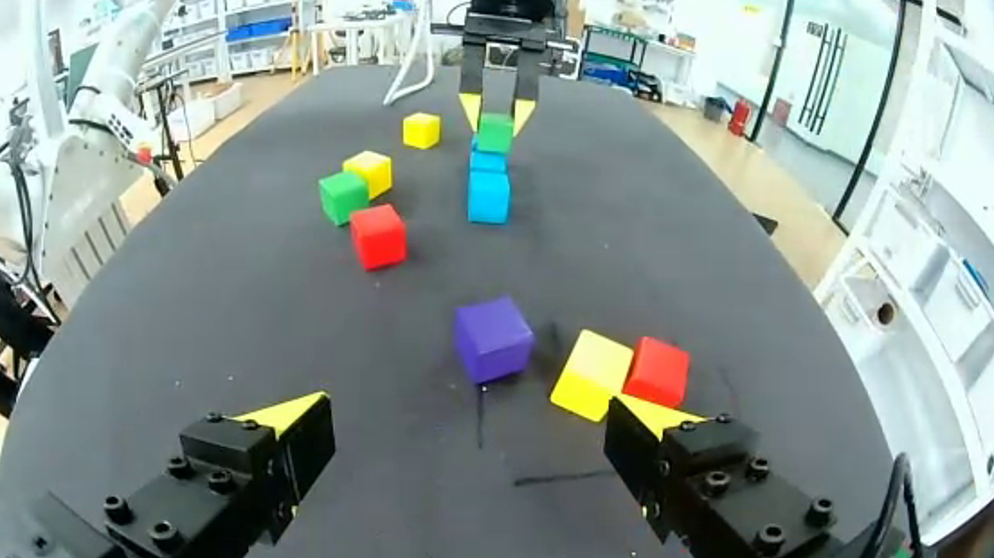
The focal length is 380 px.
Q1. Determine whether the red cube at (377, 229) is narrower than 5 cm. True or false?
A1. true

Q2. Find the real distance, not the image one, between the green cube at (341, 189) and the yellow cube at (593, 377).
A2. ~21.8 cm

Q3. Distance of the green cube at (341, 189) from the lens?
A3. ~26.9 cm

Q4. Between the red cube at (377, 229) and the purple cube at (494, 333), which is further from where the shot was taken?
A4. the red cube

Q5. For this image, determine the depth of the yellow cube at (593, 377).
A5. ~16.6 cm

